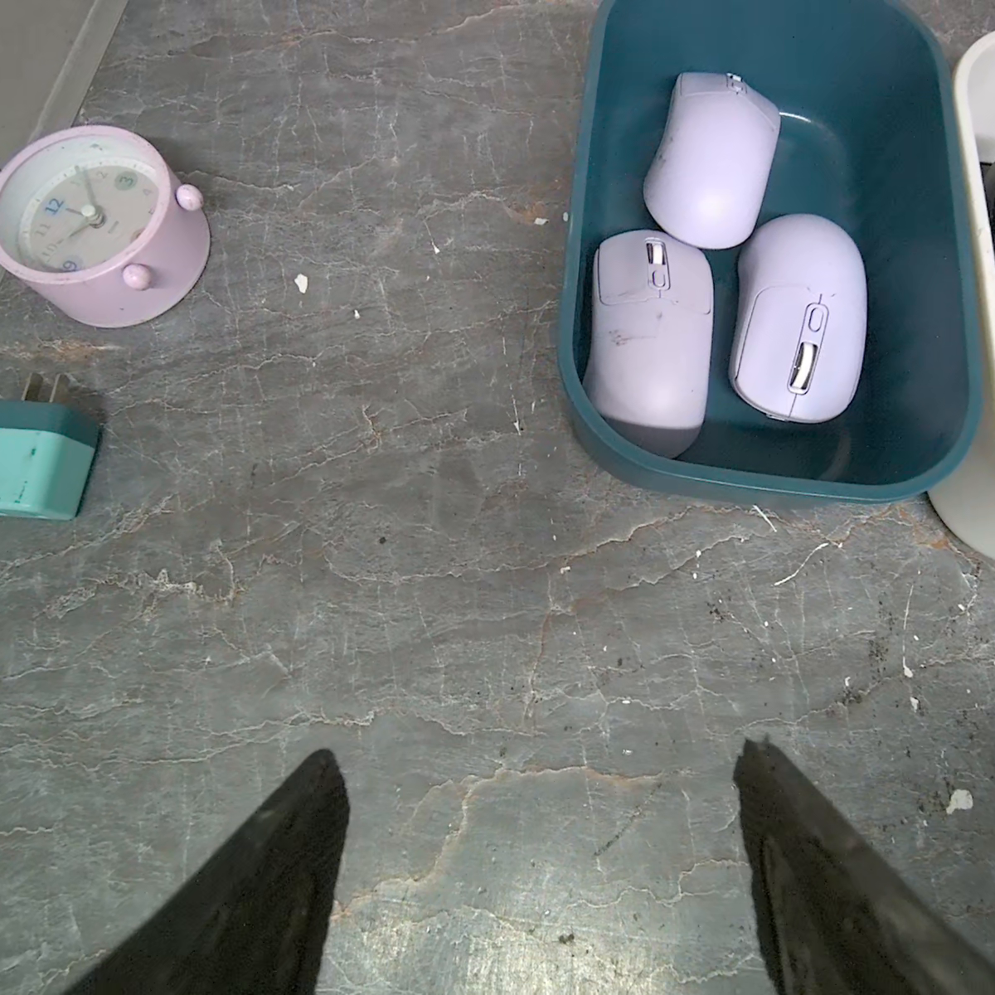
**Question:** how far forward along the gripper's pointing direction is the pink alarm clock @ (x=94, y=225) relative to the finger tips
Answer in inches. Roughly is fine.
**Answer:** The pink alarm clock @ (x=94, y=225): 9 inches.

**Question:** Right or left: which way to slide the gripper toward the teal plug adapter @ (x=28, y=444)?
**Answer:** left

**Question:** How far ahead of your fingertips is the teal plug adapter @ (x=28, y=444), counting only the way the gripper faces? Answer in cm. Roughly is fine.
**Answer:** About 15 centimeters, forward only.

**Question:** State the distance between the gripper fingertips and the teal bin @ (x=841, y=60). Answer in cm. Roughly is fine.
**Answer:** Roughly 35 centimeters.

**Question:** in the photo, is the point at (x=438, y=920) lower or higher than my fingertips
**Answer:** The point at (x=438, y=920) is lower in the photo.

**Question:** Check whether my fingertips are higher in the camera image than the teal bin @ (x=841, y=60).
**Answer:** No.

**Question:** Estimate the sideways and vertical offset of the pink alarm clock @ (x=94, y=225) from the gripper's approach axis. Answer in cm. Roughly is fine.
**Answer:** You'd move 22 centimeters left and 7 centimeters up.

